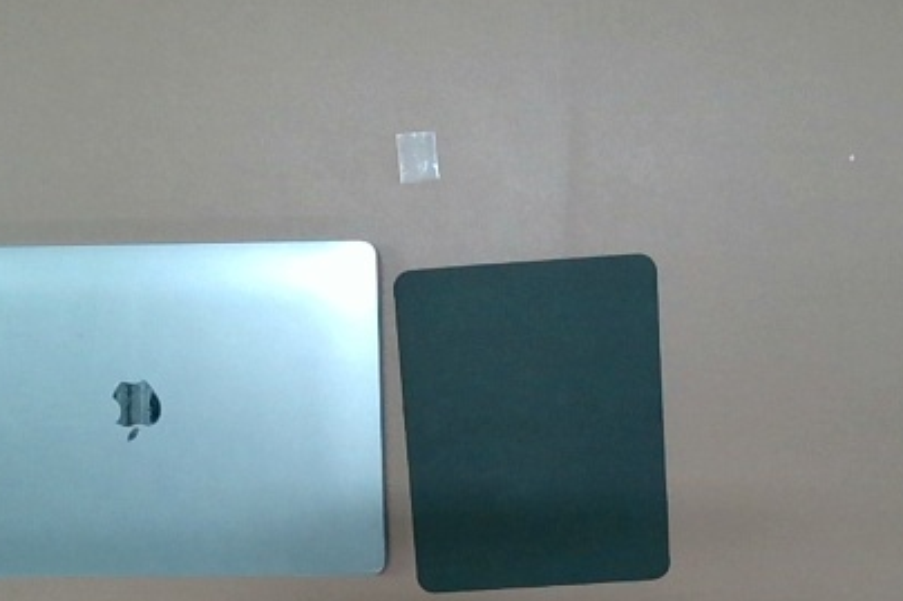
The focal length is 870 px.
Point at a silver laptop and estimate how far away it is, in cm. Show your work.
Location: (130, 407)
Edges: (138, 247), (144, 575)
Apparent size = √((144 - 138)² + (575 - 247)²) = 328 px
True size ≈ 21.0 cm
Distance from the camera = focal length × true size / apparent size = 870 × 21.0 / 328 = 55.7 cm
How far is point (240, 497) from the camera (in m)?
0.552
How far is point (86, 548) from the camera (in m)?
0.561
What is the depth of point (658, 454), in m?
0.548
